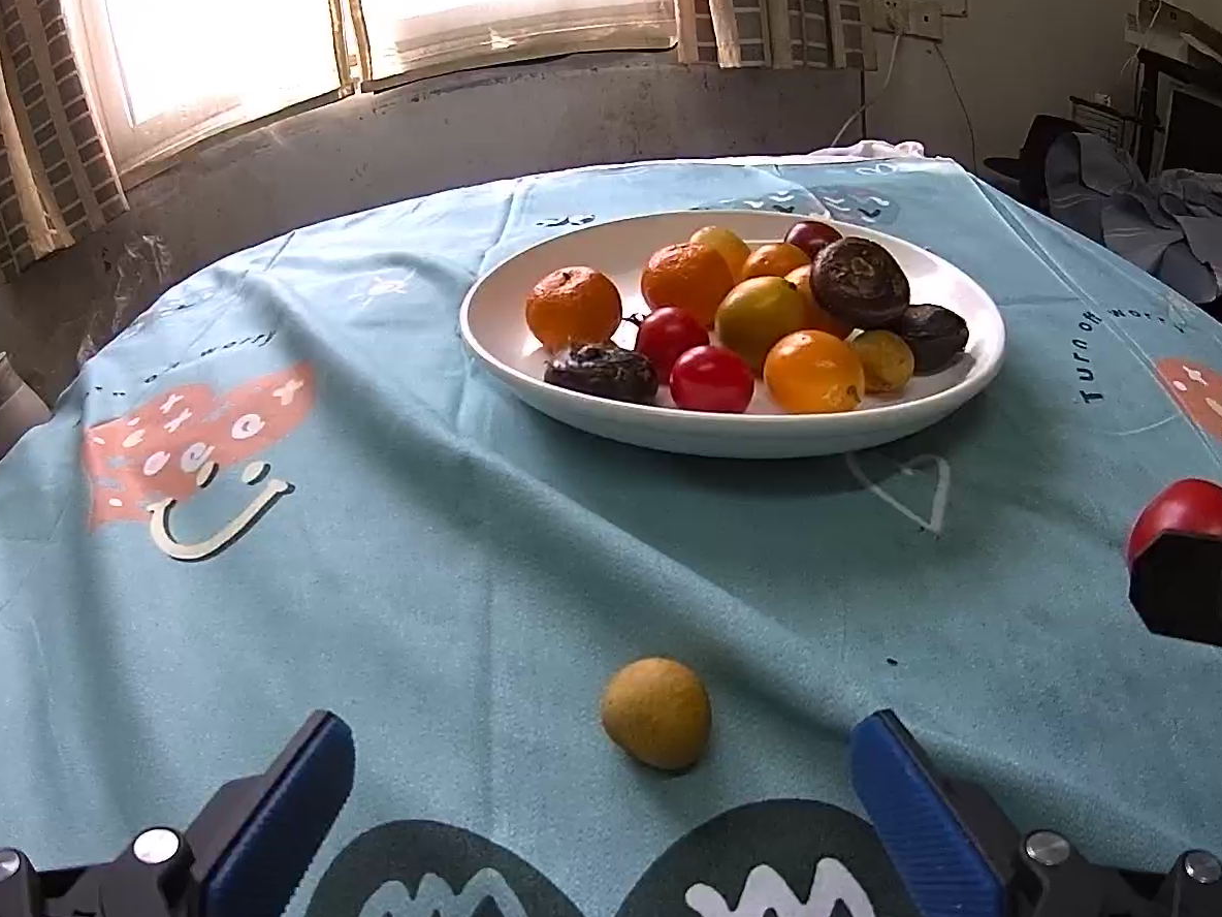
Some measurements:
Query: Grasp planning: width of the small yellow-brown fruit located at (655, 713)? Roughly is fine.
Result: 3 cm
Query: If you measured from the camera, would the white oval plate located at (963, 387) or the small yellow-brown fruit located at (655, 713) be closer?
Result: the small yellow-brown fruit
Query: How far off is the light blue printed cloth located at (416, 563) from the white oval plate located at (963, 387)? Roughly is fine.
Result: 20 cm
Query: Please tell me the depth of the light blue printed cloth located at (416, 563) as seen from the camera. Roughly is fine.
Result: 21 cm
